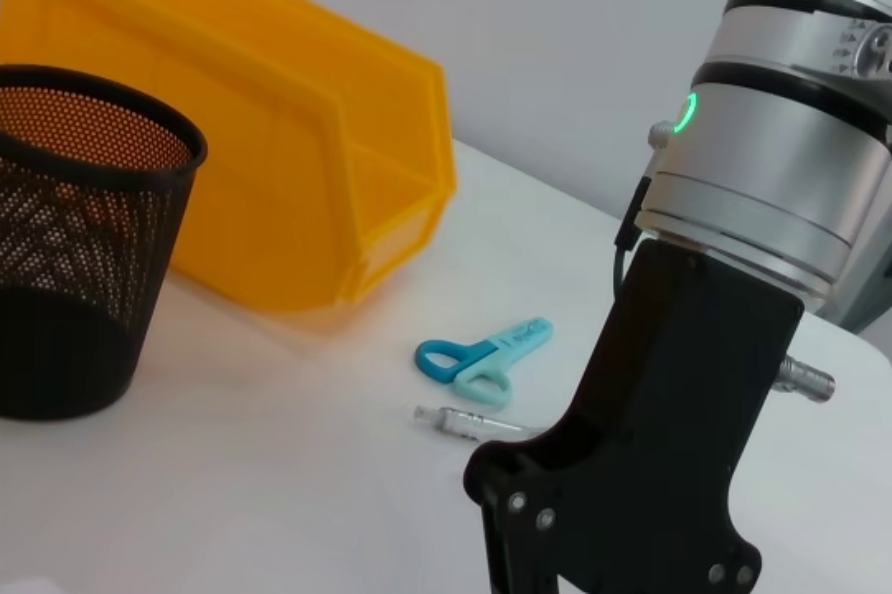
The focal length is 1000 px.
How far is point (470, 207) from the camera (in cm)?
73.2
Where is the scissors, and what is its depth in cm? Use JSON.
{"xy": [482, 348], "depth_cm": 52.4}
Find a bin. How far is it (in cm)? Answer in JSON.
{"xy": [228, 160], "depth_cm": 45.4}
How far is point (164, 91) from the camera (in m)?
0.452
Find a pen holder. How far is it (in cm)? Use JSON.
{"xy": [63, 243], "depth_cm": 33.4}
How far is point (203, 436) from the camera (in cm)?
38.8
